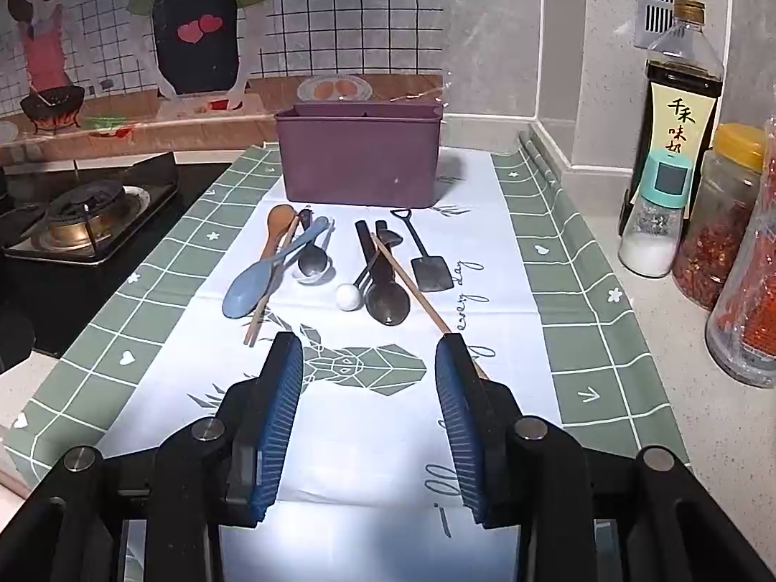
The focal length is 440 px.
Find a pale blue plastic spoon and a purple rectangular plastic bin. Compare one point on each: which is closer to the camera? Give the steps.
Pale blue plastic spoon: at (250, 286), depth ~ 36.6 cm
Purple rectangular plastic bin: at (342, 153), depth ~ 48.9 cm
Compare the depths: 36.6 < 48.9
Closer: pale blue plastic spoon
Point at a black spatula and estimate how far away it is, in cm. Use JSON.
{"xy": [433, 276], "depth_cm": 39.1}
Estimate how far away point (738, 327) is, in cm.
24.2
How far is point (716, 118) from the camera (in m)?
0.337
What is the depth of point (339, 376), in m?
0.296
